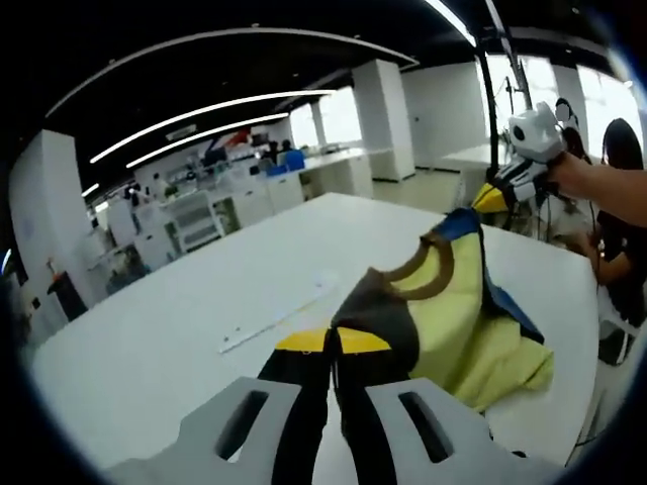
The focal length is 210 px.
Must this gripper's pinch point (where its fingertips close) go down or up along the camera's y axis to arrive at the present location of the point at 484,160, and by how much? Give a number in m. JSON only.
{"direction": "up", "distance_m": 0.770}

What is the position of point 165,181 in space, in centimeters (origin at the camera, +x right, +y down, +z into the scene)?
(-465.7, -161.7, 448.6)

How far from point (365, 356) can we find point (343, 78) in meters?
5.422

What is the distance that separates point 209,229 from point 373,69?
3819 millimetres

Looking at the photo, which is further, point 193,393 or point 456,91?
point 456,91

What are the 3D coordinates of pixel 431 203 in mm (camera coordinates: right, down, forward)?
(1380, -498, 2740)

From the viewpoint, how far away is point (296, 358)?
81 mm

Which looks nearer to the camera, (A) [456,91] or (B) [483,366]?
(B) [483,366]

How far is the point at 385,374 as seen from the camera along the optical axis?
0.225 ft

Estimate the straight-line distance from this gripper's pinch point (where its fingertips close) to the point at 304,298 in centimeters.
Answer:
31.1

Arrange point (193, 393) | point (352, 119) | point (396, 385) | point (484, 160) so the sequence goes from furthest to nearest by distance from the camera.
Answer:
point (352, 119)
point (484, 160)
point (193, 393)
point (396, 385)

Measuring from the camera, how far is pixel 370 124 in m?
3.773

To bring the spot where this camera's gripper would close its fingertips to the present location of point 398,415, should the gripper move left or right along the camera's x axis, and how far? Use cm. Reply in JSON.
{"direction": "right", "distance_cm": 2.2}

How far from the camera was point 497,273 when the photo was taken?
0.350m

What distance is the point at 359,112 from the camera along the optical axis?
381.2 cm

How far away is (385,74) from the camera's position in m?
3.066

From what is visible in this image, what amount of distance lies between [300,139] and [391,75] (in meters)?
3.626

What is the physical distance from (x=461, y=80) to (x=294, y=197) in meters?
3.972

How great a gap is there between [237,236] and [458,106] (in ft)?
14.826

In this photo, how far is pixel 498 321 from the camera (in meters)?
0.235

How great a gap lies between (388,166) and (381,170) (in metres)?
0.196

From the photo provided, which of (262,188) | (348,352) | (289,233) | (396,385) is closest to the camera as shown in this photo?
(396,385)

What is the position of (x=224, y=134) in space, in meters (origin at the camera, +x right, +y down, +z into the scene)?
(-3.117, -3.038, 5.146)

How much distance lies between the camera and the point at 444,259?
24.0 centimetres

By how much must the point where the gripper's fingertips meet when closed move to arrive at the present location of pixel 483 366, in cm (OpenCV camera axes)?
(19.6, 11.1, 6.1)

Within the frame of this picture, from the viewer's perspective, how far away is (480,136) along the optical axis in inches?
121.04

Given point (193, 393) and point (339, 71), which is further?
point (339, 71)
